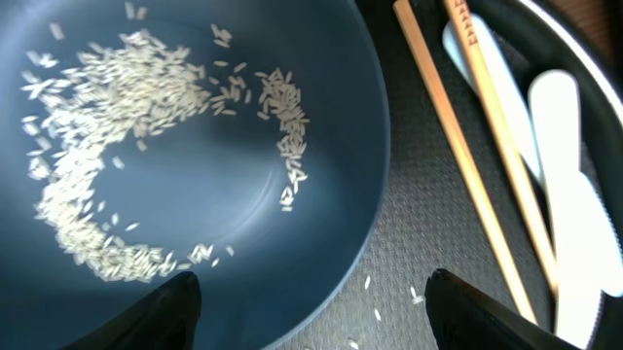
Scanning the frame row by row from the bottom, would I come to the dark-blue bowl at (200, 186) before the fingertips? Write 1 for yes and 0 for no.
0
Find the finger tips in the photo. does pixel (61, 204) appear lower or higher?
higher
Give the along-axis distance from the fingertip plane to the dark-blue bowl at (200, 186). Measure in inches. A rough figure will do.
3 inches
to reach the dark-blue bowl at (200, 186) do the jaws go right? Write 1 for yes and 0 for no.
0
